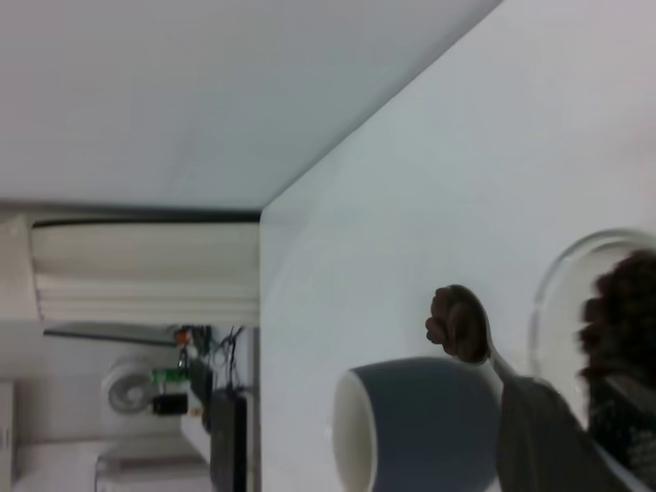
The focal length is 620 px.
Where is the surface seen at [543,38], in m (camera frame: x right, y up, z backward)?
(0.126, 0.121, -0.357)

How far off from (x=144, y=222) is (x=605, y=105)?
0.770 metres

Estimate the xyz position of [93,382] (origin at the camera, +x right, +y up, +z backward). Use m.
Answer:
(-1.026, -0.591, -2.822)

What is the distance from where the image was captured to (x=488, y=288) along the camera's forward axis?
0.405 metres

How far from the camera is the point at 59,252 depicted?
0.907 m

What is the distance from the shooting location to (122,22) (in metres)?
0.434

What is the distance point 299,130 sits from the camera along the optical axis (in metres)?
0.644

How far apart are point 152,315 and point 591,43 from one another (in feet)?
2.583

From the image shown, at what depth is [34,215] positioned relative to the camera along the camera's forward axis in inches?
37.36

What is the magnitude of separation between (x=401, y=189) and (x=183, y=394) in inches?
88.08

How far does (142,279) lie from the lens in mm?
945

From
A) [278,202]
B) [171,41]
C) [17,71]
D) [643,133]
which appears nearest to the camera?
[643,133]

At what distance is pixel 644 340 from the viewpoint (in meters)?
0.215

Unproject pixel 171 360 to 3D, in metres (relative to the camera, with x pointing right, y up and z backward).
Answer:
(-0.679, -0.491, -2.821)

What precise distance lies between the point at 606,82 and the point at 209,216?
0.780m

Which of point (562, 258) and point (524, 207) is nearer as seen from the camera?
point (562, 258)

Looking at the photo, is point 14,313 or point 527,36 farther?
point 14,313

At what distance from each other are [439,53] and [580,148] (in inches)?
7.07

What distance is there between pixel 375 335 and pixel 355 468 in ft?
0.612

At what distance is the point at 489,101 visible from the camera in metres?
0.406

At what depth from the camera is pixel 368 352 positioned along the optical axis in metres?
0.587

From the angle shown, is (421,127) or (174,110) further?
(174,110)

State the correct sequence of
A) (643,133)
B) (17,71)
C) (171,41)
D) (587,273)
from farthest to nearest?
(17,71) > (171,41) > (587,273) > (643,133)
